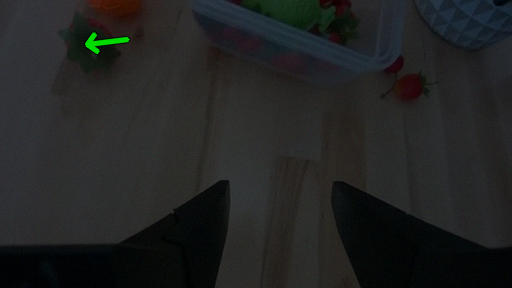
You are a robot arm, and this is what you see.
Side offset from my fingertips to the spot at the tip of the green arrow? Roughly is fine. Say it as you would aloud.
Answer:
left: one hundred thirty-three millimetres
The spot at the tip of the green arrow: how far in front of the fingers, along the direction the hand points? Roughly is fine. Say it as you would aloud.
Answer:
one hundred millimetres
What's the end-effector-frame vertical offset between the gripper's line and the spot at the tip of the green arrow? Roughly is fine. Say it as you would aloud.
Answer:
up: sixty-two millimetres
